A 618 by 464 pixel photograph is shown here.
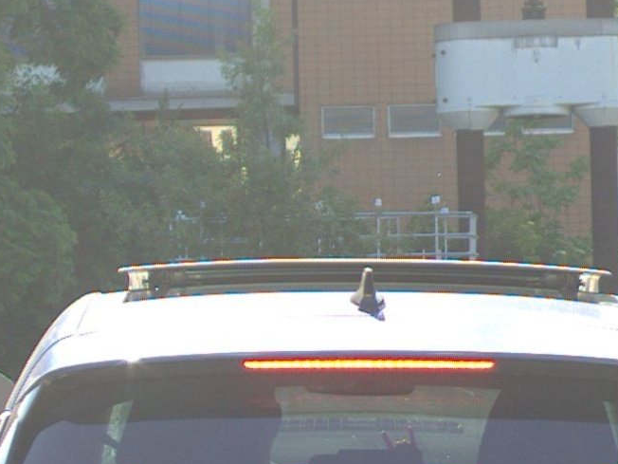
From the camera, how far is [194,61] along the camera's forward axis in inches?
3155

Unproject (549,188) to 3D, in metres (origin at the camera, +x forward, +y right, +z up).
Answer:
(66.38, 4.91, 0.89)

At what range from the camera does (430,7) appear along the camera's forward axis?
3138 inches

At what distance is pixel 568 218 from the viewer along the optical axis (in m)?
67.5

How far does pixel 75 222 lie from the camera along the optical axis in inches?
2150

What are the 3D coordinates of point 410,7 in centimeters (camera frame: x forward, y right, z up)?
(7972, 250, 547)

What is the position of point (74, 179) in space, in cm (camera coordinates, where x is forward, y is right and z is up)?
(6175, -443, 97)

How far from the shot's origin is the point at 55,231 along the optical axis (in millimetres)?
54034

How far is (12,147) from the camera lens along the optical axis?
53286 mm

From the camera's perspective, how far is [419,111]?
79.7m

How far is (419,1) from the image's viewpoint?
79.7 meters

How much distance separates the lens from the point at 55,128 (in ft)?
208

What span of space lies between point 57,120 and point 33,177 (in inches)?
346
